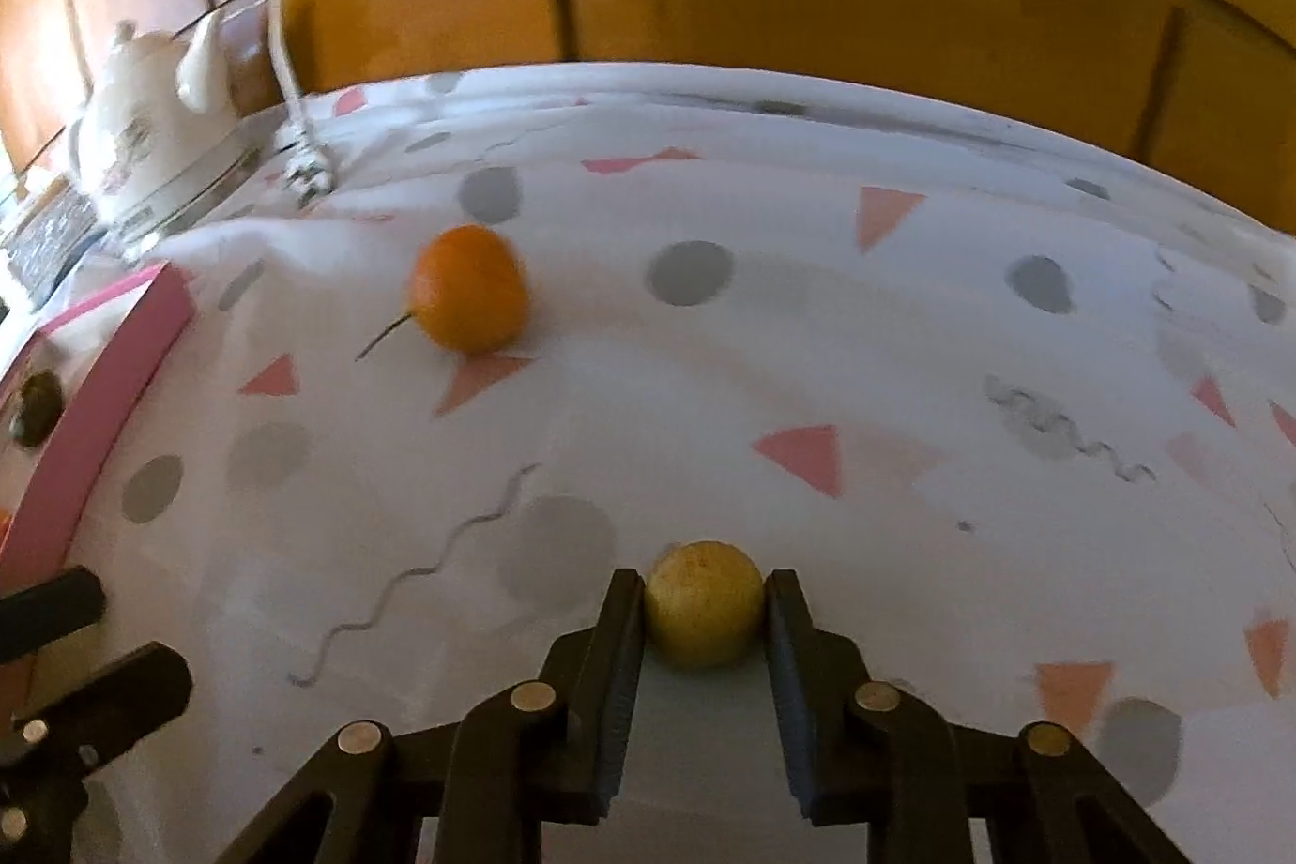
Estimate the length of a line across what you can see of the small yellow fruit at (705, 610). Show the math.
True span ≈ 2.6 cm
Edge pixels: (705, 540), (705, 670)
Apparent span = 670 - 540 = 130 px
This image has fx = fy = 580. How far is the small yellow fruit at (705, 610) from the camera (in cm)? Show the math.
Distance from the camera = focal length · true span / apparent span = 580 · 2.6 / 130 = 11.6 cm
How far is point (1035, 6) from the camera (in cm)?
22.7
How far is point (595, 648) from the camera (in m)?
0.090
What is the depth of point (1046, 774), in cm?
5.7
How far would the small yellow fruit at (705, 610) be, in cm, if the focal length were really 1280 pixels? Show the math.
Distance from the camera = focal length · true span / apparent span = 1280 · 2.6 / 130 = 25.6 cm
